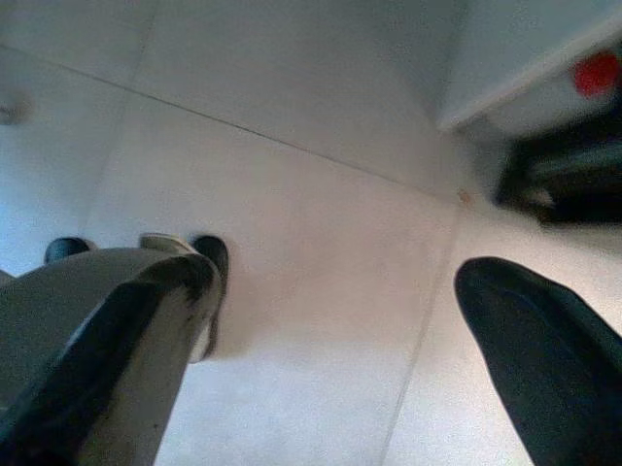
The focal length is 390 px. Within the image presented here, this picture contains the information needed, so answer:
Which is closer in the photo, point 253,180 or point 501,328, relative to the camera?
point 501,328

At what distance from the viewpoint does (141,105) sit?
0.603 metres

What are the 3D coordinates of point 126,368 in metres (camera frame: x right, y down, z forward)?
(-0.029, 0.021, 0.061)

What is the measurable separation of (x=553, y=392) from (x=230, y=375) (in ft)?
2.029

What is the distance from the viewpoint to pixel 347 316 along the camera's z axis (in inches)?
25.20

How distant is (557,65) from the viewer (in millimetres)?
385

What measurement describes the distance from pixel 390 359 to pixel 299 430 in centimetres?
18.7

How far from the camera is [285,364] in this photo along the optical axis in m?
0.634

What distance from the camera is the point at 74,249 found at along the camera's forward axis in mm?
580

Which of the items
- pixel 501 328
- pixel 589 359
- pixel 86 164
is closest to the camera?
pixel 589 359

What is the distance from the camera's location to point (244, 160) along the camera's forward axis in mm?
617

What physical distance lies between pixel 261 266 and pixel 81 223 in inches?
11.34

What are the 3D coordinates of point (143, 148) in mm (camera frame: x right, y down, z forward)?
(-261, -130, 610)

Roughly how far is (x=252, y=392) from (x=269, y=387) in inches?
1.16

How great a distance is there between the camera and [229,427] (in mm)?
639

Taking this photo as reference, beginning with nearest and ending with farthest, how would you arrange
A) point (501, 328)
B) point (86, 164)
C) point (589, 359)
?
point (589, 359) → point (501, 328) → point (86, 164)

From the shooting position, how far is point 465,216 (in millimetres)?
642

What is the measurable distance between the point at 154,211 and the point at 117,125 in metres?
0.142

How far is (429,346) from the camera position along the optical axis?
0.652 meters

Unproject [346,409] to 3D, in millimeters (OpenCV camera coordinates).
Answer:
(58, 293, 645)

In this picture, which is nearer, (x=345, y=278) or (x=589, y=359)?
(x=589, y=359)

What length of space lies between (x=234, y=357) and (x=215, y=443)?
0.151 m

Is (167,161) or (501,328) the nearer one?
(501,328)
